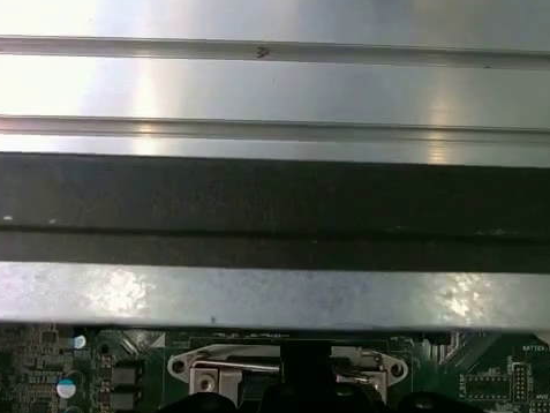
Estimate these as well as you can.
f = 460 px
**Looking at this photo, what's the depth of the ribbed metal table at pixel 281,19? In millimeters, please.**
225 mm

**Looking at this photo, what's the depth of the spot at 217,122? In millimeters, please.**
228 mm

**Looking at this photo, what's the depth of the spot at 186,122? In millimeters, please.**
228 mm

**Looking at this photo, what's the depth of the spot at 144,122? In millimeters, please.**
228 mm

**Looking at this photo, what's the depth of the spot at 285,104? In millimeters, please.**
227 mm

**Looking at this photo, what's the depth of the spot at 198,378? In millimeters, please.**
194 mm

